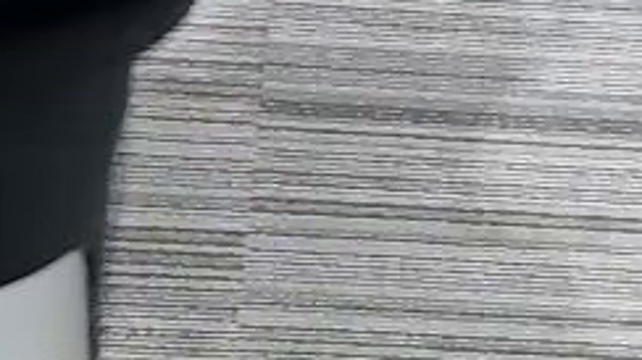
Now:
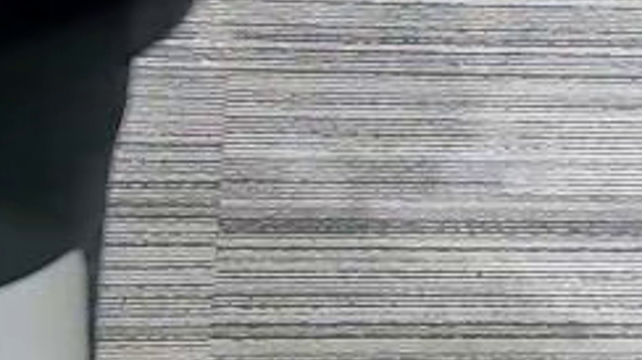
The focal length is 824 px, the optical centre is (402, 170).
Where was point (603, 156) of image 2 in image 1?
[641, 58]
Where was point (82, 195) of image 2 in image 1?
on the gripper
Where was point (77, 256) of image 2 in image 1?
on the gripper
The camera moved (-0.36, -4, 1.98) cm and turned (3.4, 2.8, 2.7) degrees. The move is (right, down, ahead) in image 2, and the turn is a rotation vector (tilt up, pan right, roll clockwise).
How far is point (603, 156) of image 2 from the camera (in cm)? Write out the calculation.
Match in image 1: (641, 58)
Lens distortion: small
Without the rotation = (641, 58) rotated by (-3.4, -2.8, -2.7) degrees = (592, 99)
Parallax in y = 99 − 156 = -57 px
Pixels from centre = 99 − 170 = -71 px
Depth = (focal length × move down − pixels from centre × move ahead) ÷ parallax = (824 × (-4) − (-71) × 1.98) ÷ (-57) = (-3296 − (-140.58)) ÷ (-57) = -3155.42 ÷ (-57) = 55.4 cm
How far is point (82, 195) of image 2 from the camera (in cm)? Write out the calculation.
Match in image 1: it moves with the camera, so can't triangulate
Depth by eye ≈ 6.4 cm
